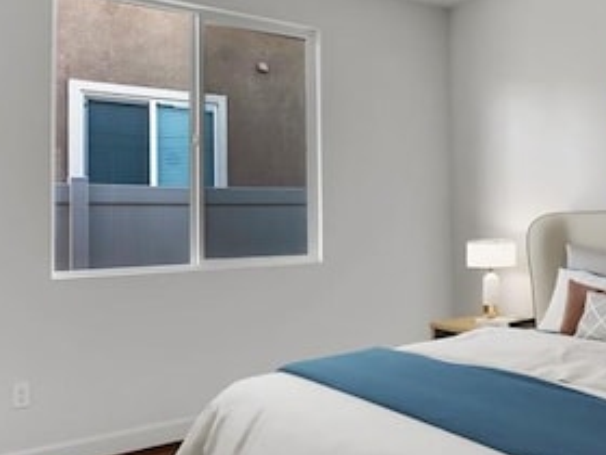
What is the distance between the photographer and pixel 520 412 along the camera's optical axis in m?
1.83

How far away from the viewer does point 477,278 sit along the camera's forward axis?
4.48 meters

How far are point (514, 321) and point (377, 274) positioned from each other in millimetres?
1033

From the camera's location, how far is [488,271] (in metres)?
4.29

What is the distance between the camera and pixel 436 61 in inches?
182

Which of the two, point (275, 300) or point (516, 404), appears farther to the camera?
point (275, 300)

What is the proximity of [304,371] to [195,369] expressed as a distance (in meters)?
1.45

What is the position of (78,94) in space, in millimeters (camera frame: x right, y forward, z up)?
(-1110, 3757, 696)

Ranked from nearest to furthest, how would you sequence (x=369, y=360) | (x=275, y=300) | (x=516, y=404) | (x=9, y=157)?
(x=516, y=404)
(x=369, y=360)
(x=9, y=157)
(x=275, y=300)

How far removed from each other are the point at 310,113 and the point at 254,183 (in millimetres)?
571

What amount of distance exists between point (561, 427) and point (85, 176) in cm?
290

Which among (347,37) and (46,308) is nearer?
(46,308)

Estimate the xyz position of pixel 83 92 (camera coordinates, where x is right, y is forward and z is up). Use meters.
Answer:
(-1.09, 3.77, 0.71)

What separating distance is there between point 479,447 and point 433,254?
303 cm

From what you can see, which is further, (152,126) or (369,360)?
(152,126)

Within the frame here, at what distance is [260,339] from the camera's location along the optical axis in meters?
4.04

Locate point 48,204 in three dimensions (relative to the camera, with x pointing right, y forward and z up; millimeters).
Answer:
(-1174, 3543, 114)

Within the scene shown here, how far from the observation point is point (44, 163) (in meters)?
3.54

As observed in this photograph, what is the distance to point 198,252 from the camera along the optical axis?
3957 mm

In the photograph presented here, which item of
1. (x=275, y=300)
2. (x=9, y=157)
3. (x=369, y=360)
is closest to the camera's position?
(x=369, y=360)

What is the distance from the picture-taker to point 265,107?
166 inches

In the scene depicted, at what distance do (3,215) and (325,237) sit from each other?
5.57 feet

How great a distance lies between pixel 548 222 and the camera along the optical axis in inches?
145
